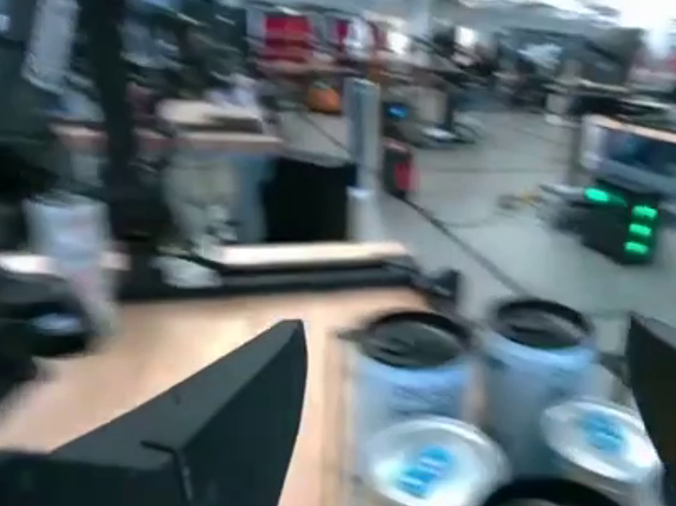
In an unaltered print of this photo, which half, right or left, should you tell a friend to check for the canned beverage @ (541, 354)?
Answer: right
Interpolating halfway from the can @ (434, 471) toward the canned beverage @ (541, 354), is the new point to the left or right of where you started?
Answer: right
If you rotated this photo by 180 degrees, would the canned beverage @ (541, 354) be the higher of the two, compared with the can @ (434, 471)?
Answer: no
